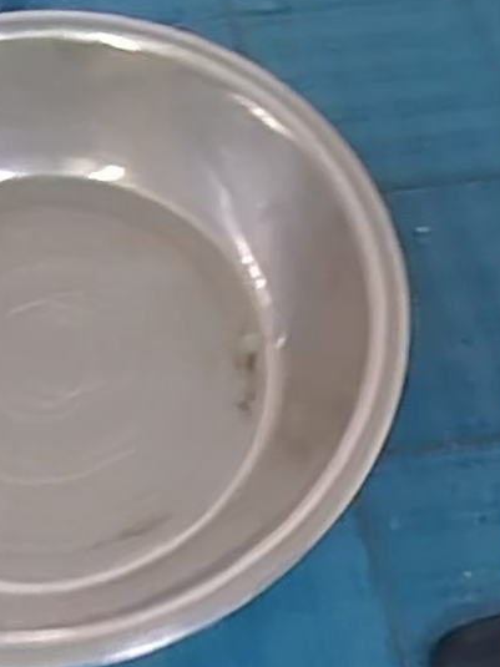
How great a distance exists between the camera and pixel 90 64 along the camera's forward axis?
984mm

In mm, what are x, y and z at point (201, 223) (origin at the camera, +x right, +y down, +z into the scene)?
(-54, -119, 1027)

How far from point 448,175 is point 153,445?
46.5 centimetres

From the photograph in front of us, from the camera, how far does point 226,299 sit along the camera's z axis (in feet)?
3.288

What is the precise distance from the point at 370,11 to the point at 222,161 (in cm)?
40.1

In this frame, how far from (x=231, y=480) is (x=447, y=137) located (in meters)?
0.502

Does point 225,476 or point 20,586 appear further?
point 225,476

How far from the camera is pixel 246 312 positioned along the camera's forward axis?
987mm

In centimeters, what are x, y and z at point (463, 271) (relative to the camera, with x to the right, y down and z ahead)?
(22.3, -6.8, 105.4)

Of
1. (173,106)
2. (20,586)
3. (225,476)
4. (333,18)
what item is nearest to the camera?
(20,586)

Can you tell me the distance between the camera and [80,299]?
1.003 metres

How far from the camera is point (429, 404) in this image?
0.961 meters

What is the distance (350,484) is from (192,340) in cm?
29.2

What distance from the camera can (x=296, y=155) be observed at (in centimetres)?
93.6

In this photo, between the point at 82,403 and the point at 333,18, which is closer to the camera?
the point at 82,403

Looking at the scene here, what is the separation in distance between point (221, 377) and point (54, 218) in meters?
0.259

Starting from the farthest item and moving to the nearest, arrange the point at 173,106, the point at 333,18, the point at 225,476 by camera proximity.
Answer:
the point at 333,18 → the point at 173,106 → the point at 225,476

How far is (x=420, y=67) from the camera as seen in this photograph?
1210 millimetres

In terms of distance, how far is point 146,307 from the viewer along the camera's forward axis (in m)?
1.005

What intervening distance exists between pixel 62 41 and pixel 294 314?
37.4cm

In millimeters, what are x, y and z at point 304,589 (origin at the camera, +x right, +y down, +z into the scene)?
(45, 223, 858)

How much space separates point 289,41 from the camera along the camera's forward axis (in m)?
1.210

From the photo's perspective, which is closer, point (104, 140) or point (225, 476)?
point (225, 476)
